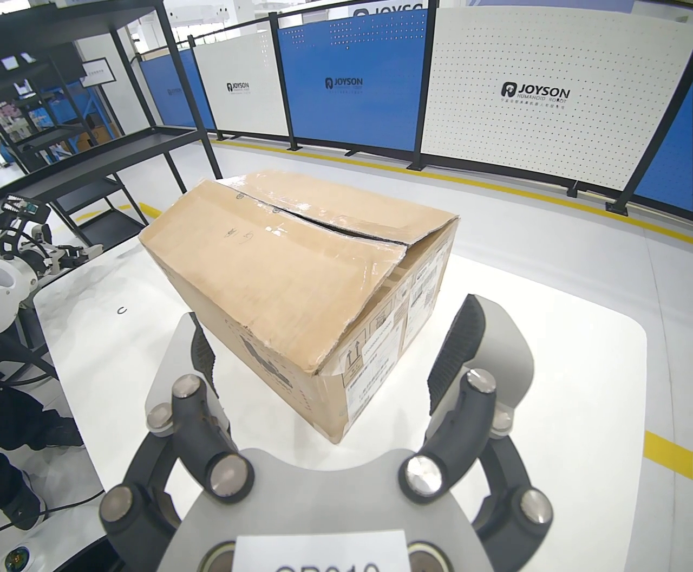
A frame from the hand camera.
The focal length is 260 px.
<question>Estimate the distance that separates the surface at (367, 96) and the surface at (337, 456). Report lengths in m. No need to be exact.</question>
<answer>Approximately 2.70 metres.</answer>
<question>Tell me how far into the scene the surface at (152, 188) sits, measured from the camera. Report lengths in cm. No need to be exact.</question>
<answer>About 240 centimetres.</answer>
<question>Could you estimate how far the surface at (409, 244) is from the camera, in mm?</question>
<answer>Depth: 210 millimetres.</answer>
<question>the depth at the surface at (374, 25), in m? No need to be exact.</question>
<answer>Close to 1.84 metres.</answer>
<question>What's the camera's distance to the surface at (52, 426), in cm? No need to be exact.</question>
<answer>About 75 centimetres.</answer>
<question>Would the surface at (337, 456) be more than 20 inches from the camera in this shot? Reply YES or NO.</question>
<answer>NO</answer>
